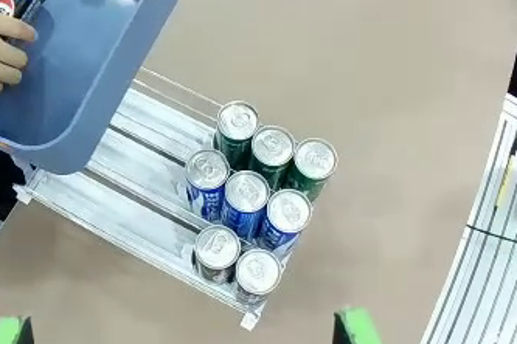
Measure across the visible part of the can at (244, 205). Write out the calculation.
True size: about 4.6 cm
Edges: (224, 202), (264, 208)
Size in pixels = sqrt((264 - 224)^2 + (208 - 202)^2) = 40 px
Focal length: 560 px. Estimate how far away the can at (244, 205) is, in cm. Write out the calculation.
Depth = focal length * true size / size in pixels = 560 * 4.6 / 40 = 64.4 cm
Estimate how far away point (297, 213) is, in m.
0.618
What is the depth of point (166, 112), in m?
0.826
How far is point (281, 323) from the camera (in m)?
0.709
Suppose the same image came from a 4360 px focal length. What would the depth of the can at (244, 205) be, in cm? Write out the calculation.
Depth = focal length * true size / size in pixels = 4360 * 4.6 / 40 = 501.4 cm
